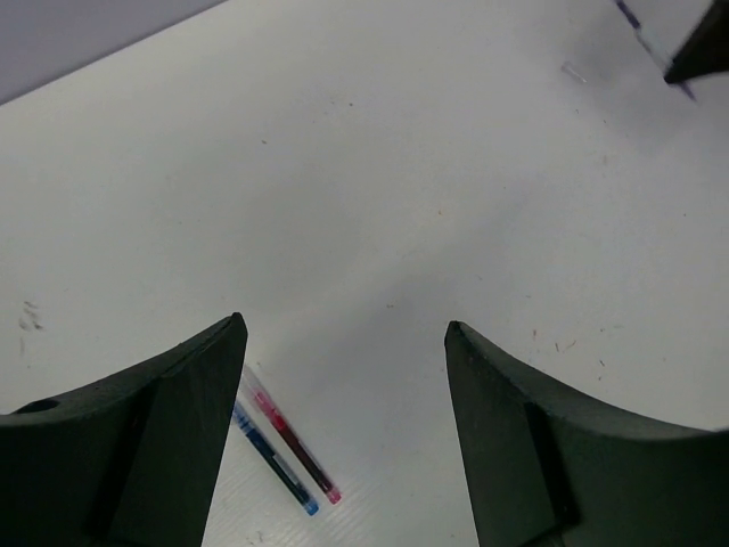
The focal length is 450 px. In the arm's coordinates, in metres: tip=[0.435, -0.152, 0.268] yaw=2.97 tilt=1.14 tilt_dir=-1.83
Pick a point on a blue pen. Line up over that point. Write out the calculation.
Blue pen: at (242, 418)
Spot straight below the gripper: (304, 365)
Offset right in the picture ~ -0.050 m
Offset up in the picture ~ -0.045 m
Picture right, in the arm's axes = (cos(yaw), sin(yaw)) = (cos(2.97), sin(2.97)) = (-0.985, 0.171)
Picture up, in the arm's axes = (-sin(yaw), cos(yaw)) = (-0.171, -0.985)
Move = offset right * picture right + offset up * picture up = -0.050 * (-0.985, 0.171) + (-0.045) * (-0.171, -0.985) = (0.057, 0.036) m
Target = tip + move = (0.435, -0.152) + (0.057, 0.036) = (0.492, -0.116) m
Length of the move = sqrt(0.057**2 + 0.036**2) = 0.067 m
Lined up already (within 0.02 m)? 0.067 >= 0.02, so no
